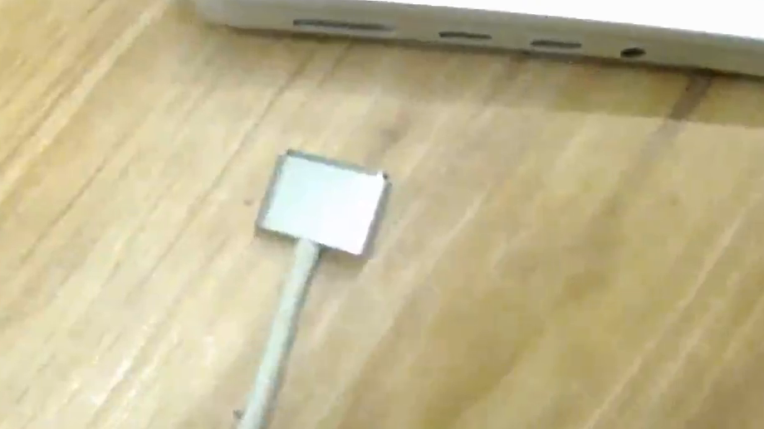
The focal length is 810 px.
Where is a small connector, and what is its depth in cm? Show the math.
Pixel: (320, 199)
Opposite edges: (269, 187), (380, 217)
Span in pixels = √((380 - 269)² + (217 - 187)²) = 115 px
True span ≈ 1.8 cm
Distance = focal length × true span / span in pixels = 810 × 1.8 / 115 = 12.7 cm
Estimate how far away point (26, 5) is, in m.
0.13
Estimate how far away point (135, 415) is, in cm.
12.3
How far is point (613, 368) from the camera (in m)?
0.13
